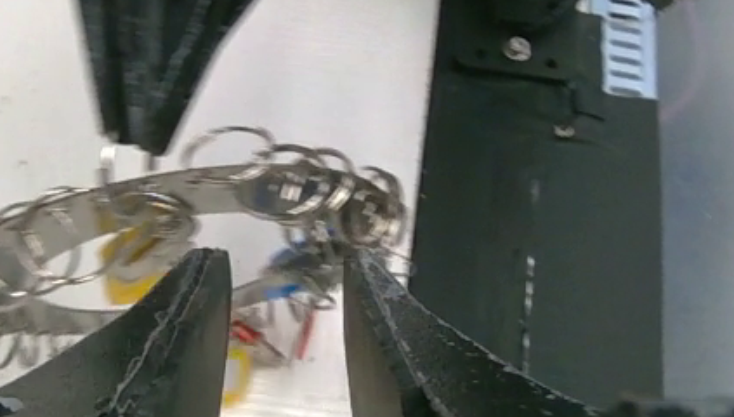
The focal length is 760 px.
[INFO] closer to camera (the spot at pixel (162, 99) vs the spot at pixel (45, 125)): spot at pixel (162, 99)
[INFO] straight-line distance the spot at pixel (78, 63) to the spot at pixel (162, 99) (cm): 28.8
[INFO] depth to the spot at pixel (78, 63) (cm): 40.9
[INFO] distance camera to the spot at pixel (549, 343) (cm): 38.4
